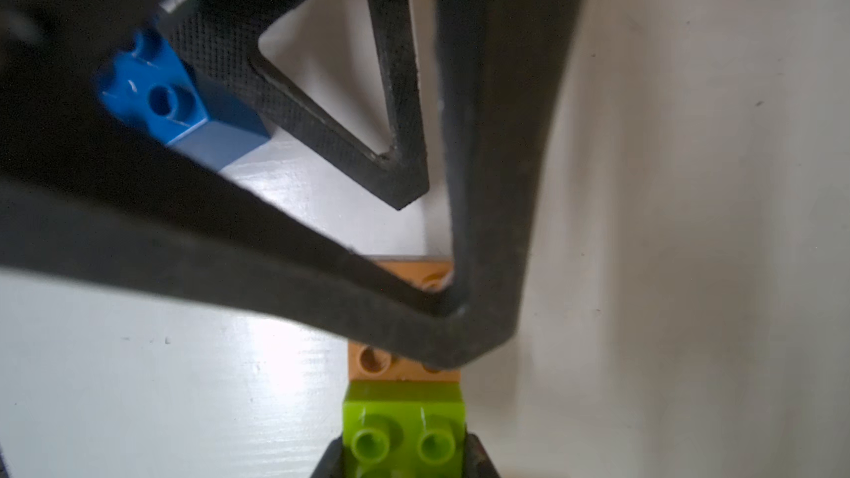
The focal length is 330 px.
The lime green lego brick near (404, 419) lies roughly 21 millimeters from the fingertips.
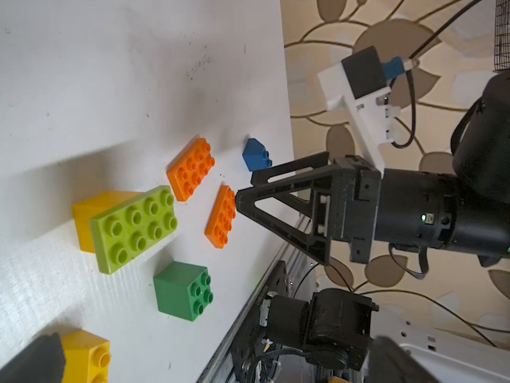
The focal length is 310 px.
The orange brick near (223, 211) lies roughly 270 millimeters from the fingertips.
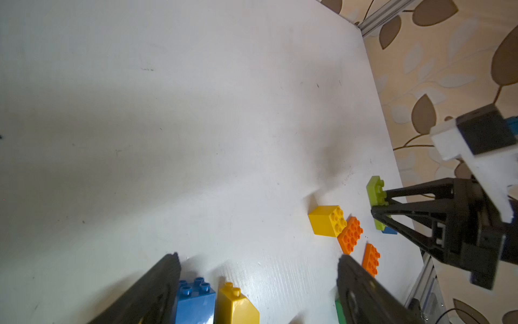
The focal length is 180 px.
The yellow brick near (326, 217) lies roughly 197 millimeters from the fingertips.
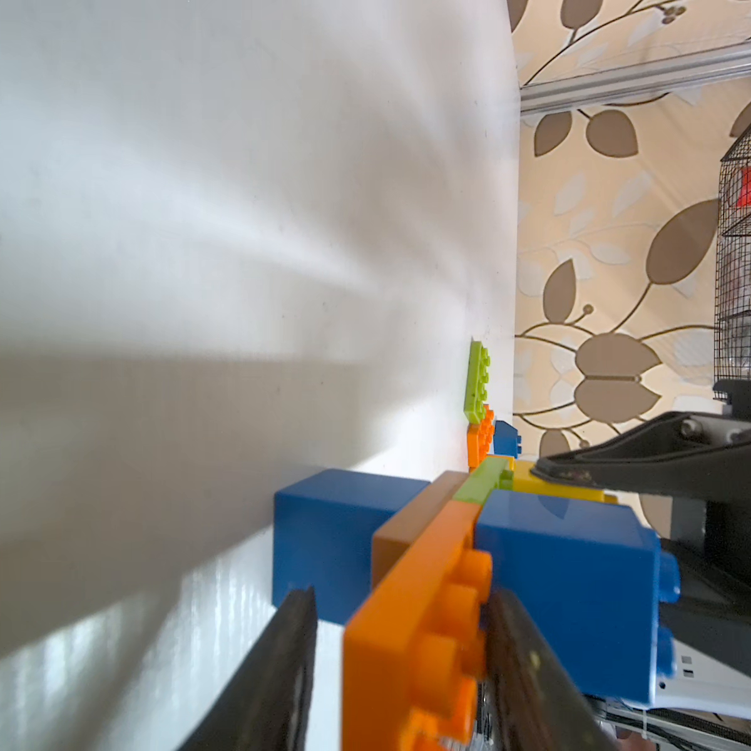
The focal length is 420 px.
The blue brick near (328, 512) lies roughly 33 millimeters from the fingertips.
